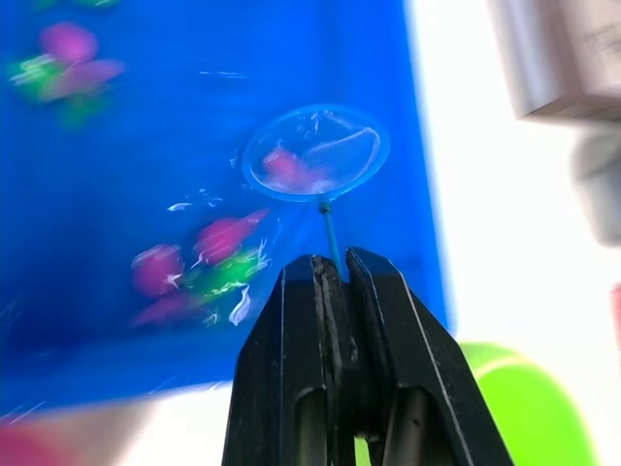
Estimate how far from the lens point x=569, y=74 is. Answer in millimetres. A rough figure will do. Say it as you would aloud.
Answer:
Three hundred forty-eight millimetres
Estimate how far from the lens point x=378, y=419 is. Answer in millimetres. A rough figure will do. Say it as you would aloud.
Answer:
Sixty-one millimetres
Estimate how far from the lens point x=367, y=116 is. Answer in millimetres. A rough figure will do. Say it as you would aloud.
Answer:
Two hundred sixteen millimetres
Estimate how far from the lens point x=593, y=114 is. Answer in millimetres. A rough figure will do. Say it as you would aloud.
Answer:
Three hundred seventy-seven millimetres
